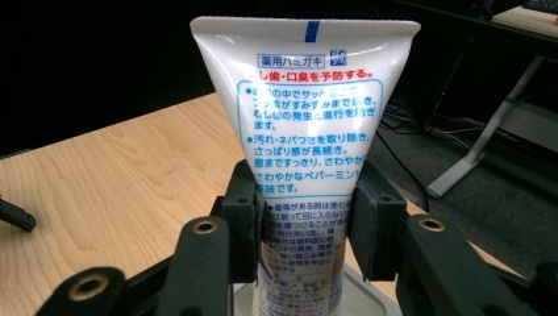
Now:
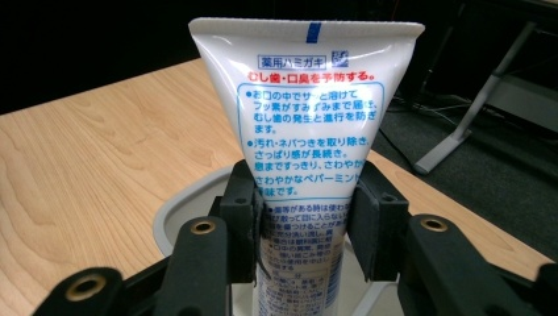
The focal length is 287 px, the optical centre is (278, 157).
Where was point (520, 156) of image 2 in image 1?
[536, 181]
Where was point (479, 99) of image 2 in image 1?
[492, 124]
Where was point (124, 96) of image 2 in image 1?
[154, 128]
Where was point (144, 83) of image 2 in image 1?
[171, 115]
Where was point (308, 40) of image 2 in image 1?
moved
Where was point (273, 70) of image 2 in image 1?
moved
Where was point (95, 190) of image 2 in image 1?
[130, 218]
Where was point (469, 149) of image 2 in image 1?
[482, 173]
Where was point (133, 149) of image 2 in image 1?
[163, 179]
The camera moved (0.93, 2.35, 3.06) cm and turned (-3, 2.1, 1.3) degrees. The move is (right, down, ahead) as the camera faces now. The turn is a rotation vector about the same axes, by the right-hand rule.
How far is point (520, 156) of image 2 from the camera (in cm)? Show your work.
In image 1: (536, 181)
Lens distortion: small
Without the rotation = (536, 181) rotated by (3, -2.1, -1.3) degrees = (517, 160)
Shift in y = 160 - 156 = 4 px, too small to triangulate
Depth ≈ 156.4 cm
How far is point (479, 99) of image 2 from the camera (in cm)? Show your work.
In image 1: (492, 124)
Lens distortion: small
Without the rotation = (492, 124) rotated by (3, -2.1, -1.3) degrees = (477, 105)
Shift in y = 105 - 99 = 6 px, too small to triangulate
Depth ≈ 140.1 cm
